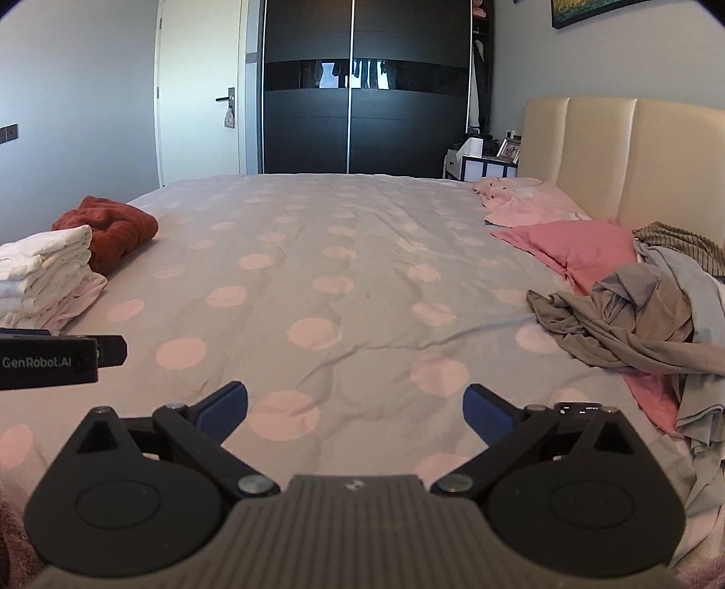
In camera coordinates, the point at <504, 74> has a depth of 1.89 m.
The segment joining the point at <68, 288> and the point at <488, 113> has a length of 2.84 m.
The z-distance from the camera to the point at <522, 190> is 1.20 m.
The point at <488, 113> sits 2.27 m from the camera.
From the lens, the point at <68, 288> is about 0.43 m away.
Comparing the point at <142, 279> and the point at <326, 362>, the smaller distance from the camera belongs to the point at <326, 362>.
